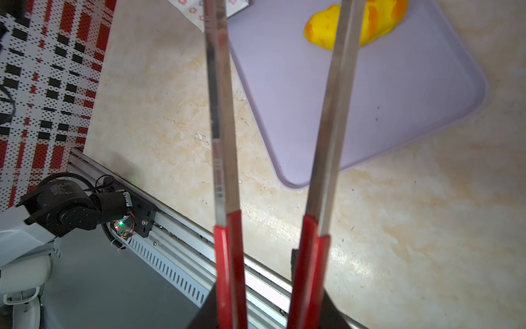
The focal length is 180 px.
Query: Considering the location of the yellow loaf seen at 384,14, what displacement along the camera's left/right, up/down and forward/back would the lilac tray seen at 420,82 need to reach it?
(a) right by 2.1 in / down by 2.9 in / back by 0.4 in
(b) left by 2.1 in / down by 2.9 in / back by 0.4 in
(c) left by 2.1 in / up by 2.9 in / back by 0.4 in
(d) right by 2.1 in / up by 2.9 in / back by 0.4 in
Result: (c)
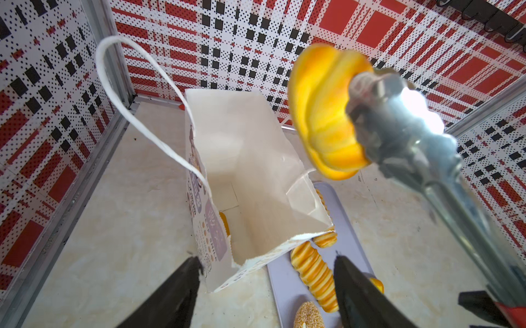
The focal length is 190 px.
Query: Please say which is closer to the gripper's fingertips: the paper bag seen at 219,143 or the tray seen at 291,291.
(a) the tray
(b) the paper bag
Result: (b)
